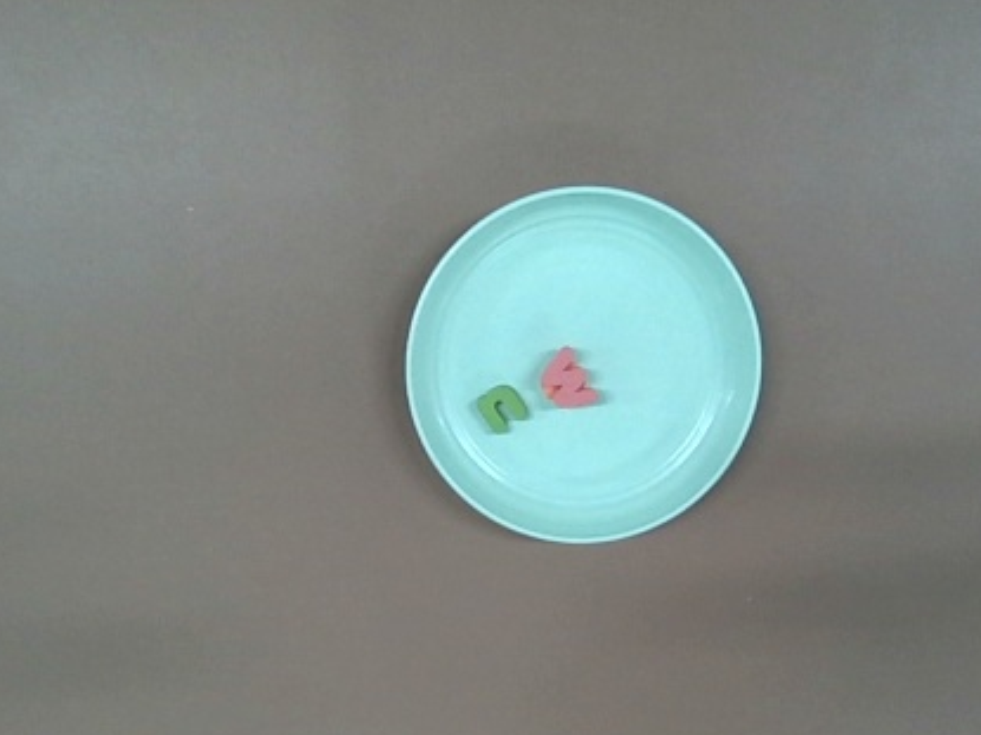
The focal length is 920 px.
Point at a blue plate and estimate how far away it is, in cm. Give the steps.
Pixel: (601, 272)
Edges: (583, 187), (583, 542)
Apparent size = 542 − 187 = 355 px
Real size ≈ 19.9 cm
Depth = focal length × real size ÷ apparent size = 920 × 19.9 ÷ 355 = 51.6 cm
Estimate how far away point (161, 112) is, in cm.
49.7
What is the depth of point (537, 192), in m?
0.508
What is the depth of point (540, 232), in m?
0.504
